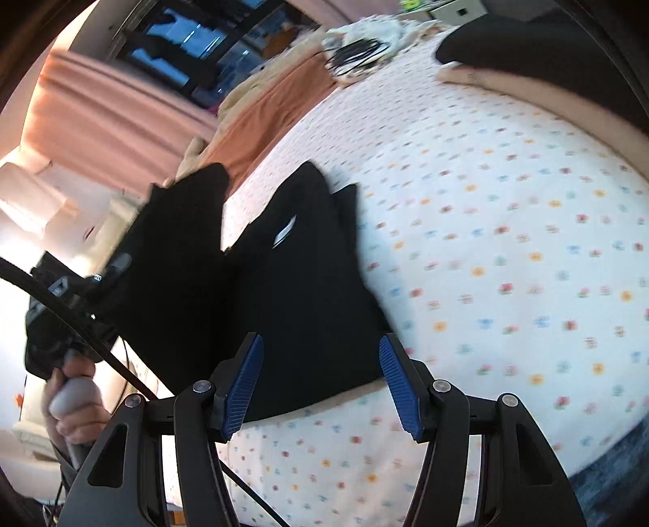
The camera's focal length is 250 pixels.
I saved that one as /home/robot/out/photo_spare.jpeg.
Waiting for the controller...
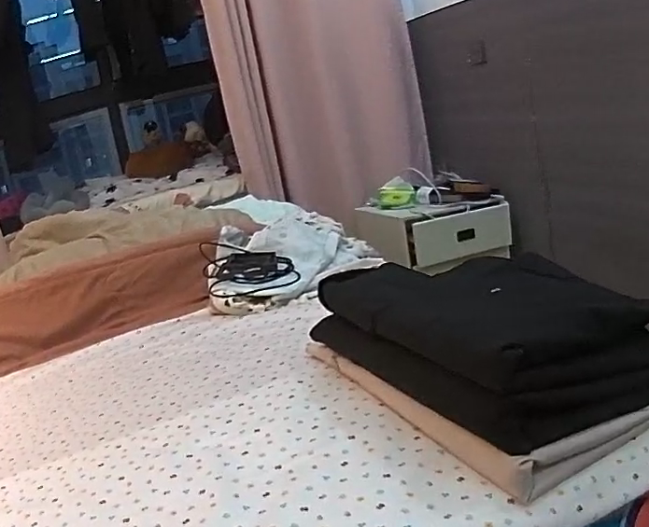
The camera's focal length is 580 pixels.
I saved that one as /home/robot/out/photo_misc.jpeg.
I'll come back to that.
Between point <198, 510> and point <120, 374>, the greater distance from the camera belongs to point <120, 374>.
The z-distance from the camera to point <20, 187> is 190 cm.
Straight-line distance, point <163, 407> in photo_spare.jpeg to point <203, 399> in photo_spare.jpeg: 2 cm.
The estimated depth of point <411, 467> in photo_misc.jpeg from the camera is 46 cm.
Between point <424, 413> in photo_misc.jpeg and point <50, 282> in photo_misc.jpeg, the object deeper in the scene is point <50, 282> in photo_misc.jpeg.
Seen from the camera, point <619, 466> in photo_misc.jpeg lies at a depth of 43 cm.
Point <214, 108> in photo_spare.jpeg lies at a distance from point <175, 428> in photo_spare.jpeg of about 174 cm.
